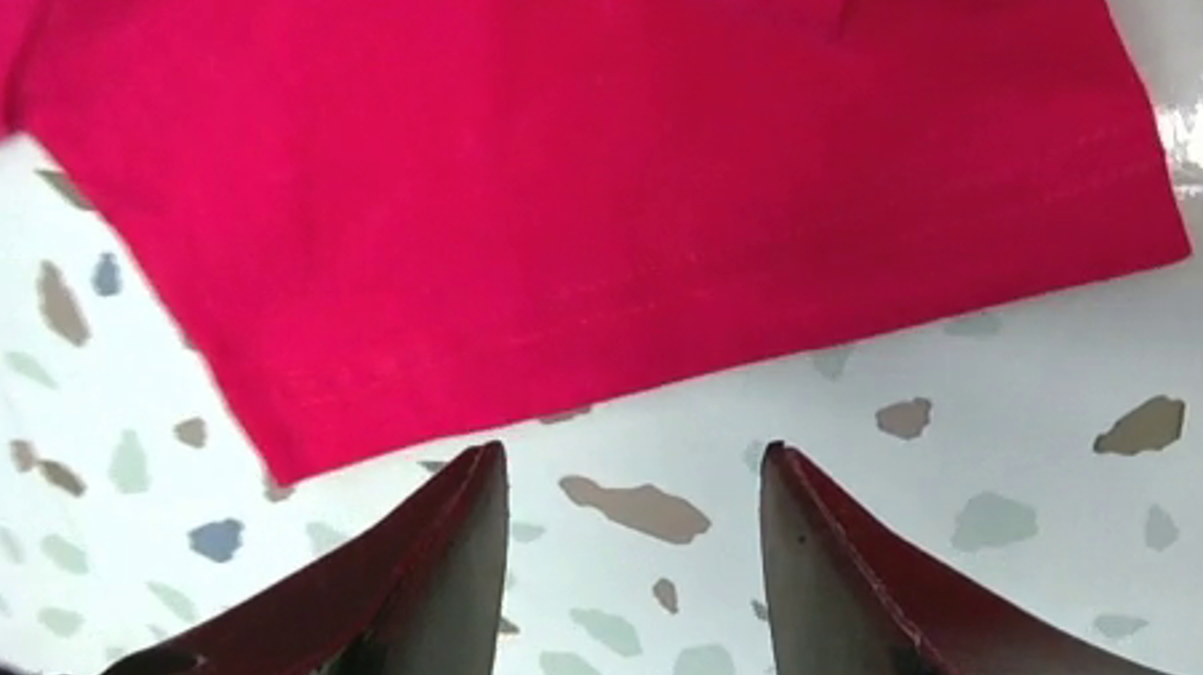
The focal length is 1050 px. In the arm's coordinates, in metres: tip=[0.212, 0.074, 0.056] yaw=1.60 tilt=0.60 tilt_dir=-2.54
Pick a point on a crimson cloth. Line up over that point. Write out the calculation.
Crimson cloth: pixel (516, 54)
Where the gripper would land: (722, 353)
Gap right in the image ~ -0.037 m
Gap up in the image ~ 0.051 m
Image right, in the arm's axes = (cos(yaw), sin(yaw)) = (cos(1.60), sin(1.60)) = (-0.029, 1.000)
Image up, in the arm's axes = (-sin(yaw), cos(yaw)) = (-1.000, -0.029)
Move = gap right * image right + gap up * image up = -0.037 * (-0.029, 1.000) + 0.051 * (-1.000, -0.029) = (-0.050, -0.038) m
Goal = tip + move = (0.212, 0.074) + (-0.050, -0.038) = (0.162, 0.036) m
Length of the move = sqrt((-0.050)**2 + (-0.038)**2) = 0.063 m
Lined up already (within 0.02 m)? 0.063 >= 0.02, so no
